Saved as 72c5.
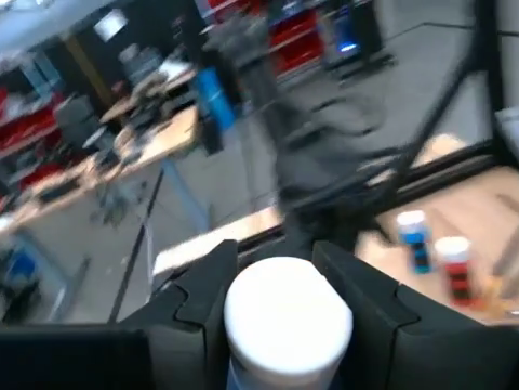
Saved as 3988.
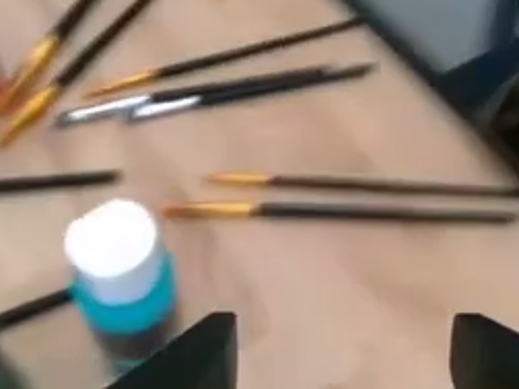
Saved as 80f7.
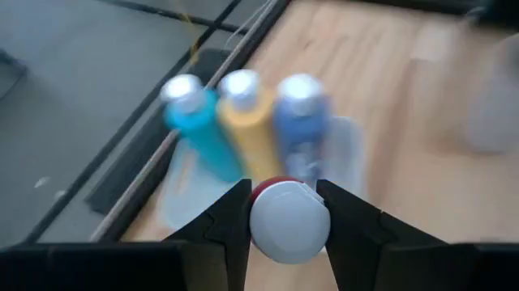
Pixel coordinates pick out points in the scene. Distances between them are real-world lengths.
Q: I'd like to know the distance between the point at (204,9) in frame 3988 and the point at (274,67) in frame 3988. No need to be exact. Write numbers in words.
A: Six centimetres
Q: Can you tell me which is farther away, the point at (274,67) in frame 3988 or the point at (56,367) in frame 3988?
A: The point at (274,67) in frame 3988
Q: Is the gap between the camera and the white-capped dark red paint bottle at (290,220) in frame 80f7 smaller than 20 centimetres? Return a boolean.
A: True
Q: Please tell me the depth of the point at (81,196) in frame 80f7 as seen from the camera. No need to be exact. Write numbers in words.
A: One hundred thirty-five centimetres
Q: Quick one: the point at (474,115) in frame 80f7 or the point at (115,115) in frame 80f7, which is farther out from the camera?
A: The point at (115,115) in frame 80f7
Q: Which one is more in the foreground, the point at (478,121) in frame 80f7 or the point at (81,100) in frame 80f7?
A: The point at (478,121) in frame 80f7
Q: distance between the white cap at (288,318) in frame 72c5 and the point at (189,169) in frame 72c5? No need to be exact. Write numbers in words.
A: Three hundred eighty-four centimetres
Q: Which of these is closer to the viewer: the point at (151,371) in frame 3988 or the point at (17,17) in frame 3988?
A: The point at (151,371) in frame 3988
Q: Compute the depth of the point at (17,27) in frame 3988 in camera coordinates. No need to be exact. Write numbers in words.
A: Forty centimetres
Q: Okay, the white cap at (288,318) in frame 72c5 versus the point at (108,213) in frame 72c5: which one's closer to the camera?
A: The white cap at (288,318) in frame 72c5
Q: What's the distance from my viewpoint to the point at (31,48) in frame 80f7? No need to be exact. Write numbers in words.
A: Two hundred eleven centimetres
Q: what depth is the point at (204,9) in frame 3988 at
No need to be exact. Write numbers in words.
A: Forty-one centimetres
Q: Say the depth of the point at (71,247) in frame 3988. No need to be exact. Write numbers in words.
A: Twenty centimetres
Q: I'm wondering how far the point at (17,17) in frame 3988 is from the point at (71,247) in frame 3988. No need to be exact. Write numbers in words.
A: Twenty-five centimetres
